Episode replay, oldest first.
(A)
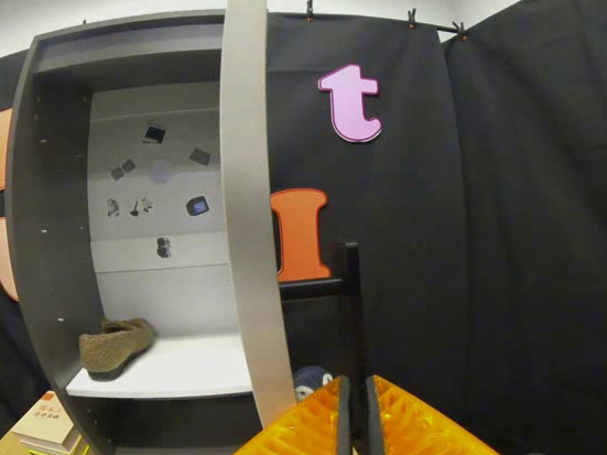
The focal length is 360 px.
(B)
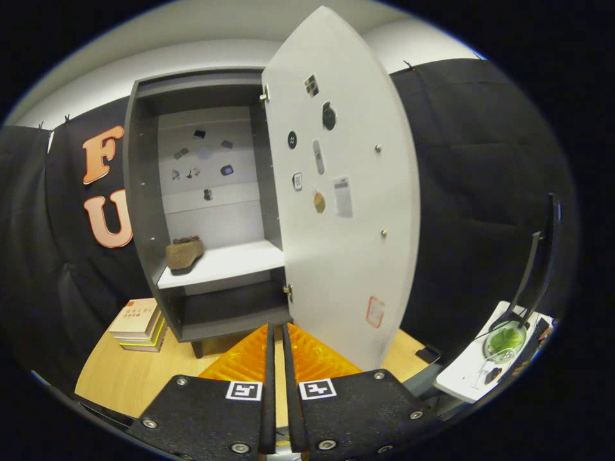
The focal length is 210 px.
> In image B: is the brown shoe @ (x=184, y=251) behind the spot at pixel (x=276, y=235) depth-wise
no
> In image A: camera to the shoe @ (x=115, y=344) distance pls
~47.5 cm
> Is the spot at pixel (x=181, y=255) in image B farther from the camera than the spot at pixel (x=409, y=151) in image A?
no
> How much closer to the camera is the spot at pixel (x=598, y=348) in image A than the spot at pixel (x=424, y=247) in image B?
32.0 cm
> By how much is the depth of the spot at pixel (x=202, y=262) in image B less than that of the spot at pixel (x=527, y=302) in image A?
30.0 cm
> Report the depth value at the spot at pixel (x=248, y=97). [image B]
~53.4 cm
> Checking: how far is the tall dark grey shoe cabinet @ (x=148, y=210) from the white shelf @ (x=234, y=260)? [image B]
~27.6 cm
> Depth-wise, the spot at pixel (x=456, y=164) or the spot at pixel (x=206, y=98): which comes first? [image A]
the spot at pixel (x=206, y=98)
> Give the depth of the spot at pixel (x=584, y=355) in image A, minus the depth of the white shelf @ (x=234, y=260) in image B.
9.8 cm
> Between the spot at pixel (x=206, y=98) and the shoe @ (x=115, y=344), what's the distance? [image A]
~56.9 cm
